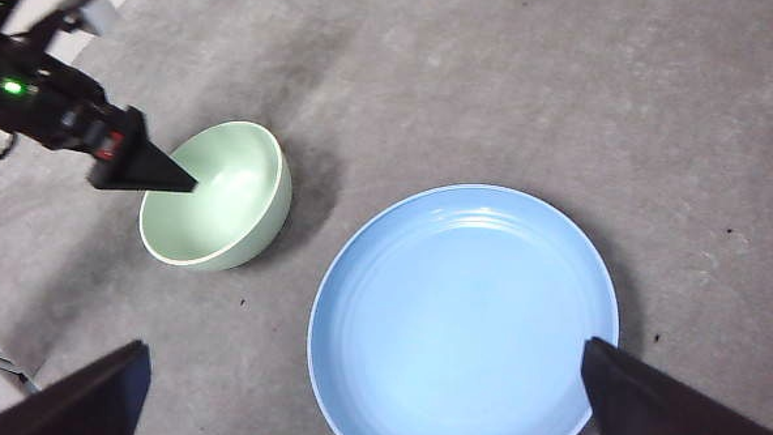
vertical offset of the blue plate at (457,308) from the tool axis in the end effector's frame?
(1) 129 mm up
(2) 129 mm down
2
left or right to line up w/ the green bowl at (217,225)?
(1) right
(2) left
2
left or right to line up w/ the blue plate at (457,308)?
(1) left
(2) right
2
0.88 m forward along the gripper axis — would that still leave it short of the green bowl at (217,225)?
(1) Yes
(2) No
2
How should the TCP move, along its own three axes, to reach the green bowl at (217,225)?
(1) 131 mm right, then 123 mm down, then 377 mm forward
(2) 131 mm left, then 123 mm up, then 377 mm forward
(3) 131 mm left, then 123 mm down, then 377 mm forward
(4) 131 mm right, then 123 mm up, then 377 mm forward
3
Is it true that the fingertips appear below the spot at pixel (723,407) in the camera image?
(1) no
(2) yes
1
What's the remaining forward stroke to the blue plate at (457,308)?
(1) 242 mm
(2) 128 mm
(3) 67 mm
1
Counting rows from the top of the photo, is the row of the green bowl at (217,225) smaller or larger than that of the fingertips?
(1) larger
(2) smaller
2
